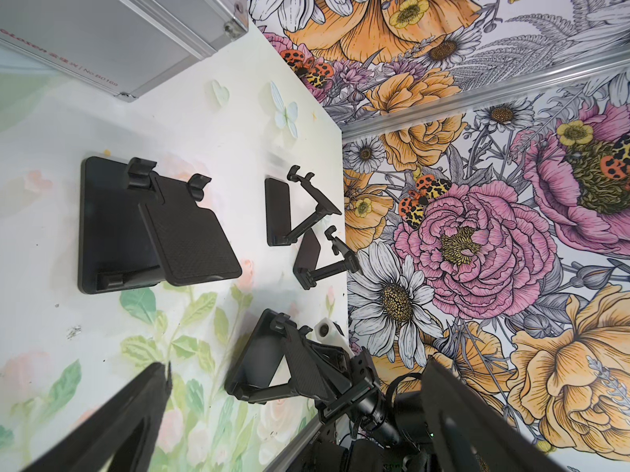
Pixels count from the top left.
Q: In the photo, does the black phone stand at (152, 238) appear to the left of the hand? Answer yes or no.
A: yes
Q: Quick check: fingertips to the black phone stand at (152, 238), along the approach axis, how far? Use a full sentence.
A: Measured along the approach axis, the fingertips are short of the black phone stand at (152, 238) by 101 mm.
